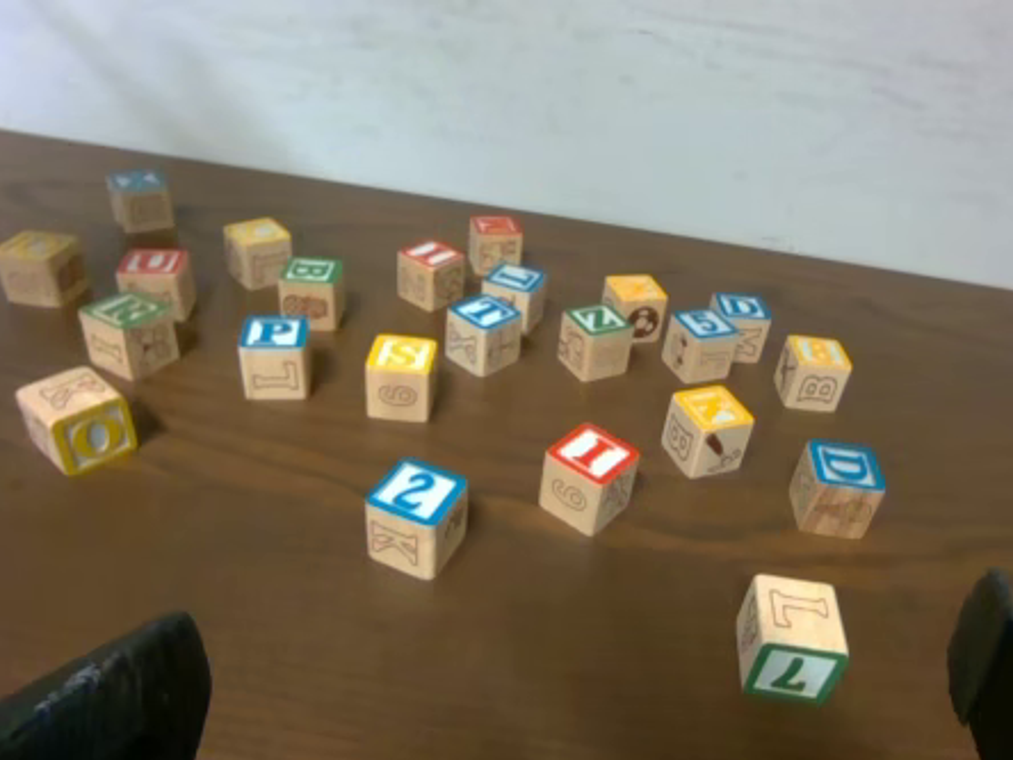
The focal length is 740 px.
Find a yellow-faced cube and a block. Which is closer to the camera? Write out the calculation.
Yellow-faced cube: at (404, 354), depth ~ 35.4 cm
Block: at (592, 459), depth ~ 31.2 cm
Compare the depths: 31.2 < 35.4
Closer to the camera: block
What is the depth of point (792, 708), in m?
0.262
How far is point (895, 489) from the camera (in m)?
0.370
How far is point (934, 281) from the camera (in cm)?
59.1
